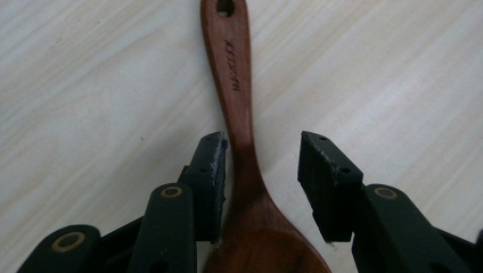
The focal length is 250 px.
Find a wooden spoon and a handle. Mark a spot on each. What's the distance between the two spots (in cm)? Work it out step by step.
Wooden spoon: pixel (263, 247), depth ≈ 10.4 cm
Handle: pixel (223, 13), depth ≈ 13.2 cm
Difference across the image ≈ 11.4 cm
Depth difference = 13.2 - 10.4 = 2.8 cm
Straight-line distance = √(difference across the image² + depth difference²) = √(11.4² + 2.8²) = 11.7 cm
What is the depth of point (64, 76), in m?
0.125
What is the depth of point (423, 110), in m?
0.145
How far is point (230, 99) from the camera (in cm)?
12.8
